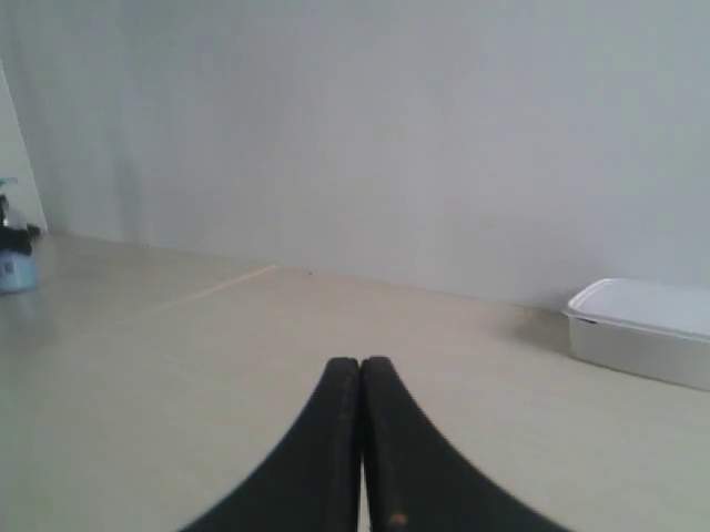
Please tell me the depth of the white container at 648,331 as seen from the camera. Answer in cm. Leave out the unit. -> 55.5
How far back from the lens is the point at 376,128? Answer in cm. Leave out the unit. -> 87.4
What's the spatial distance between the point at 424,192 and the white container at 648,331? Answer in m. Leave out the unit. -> 0.392
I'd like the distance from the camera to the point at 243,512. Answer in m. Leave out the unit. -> 0.064
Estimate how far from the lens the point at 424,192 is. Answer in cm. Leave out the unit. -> 85.6
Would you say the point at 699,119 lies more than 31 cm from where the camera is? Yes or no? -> Yes
